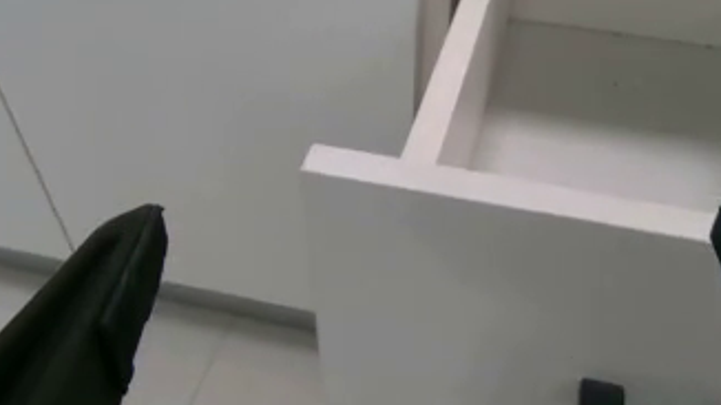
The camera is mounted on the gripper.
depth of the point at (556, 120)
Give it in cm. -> 58.5 cm.
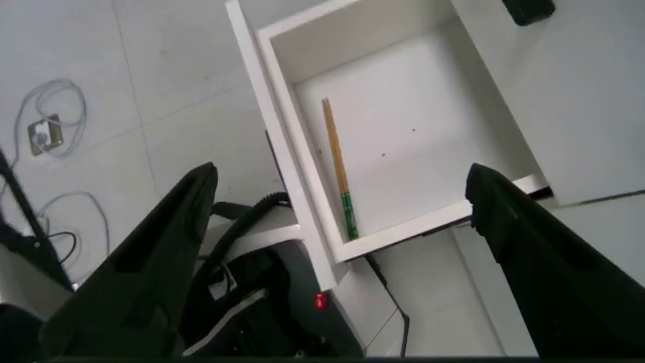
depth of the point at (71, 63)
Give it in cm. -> 112.8 cm.
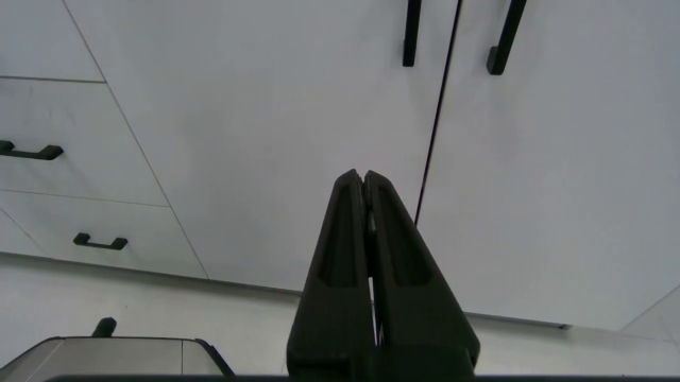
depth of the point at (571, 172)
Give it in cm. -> 38.9 cm.
